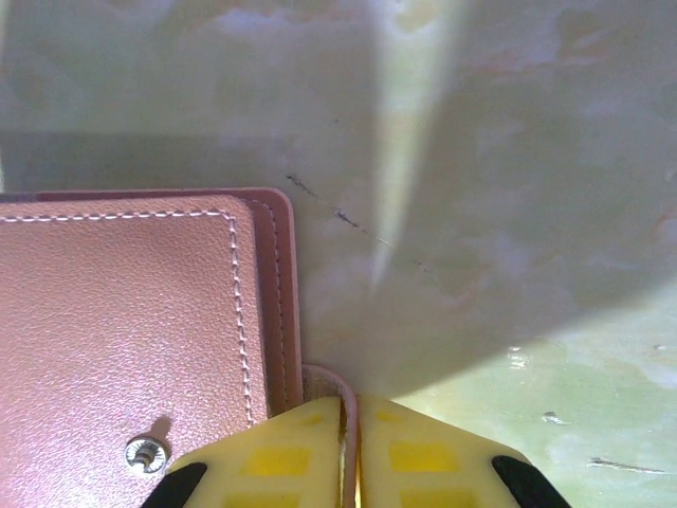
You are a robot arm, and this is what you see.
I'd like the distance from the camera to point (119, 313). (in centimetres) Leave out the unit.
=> 7.6
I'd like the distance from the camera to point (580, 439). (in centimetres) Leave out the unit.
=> 9.3
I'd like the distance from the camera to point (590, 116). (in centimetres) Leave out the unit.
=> 7.6
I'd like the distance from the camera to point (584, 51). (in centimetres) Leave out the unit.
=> 7.4
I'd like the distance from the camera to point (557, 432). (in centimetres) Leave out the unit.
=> 9.3
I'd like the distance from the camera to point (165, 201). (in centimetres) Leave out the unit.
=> 7.1
